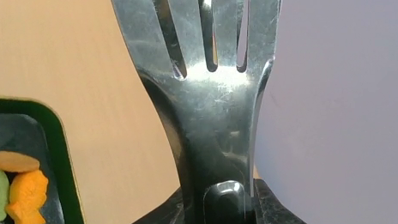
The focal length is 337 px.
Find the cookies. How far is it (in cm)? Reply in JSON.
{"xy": [29, 192], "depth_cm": 30.1}
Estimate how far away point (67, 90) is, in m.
0.394
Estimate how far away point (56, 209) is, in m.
0.337
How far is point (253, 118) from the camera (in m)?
0.101
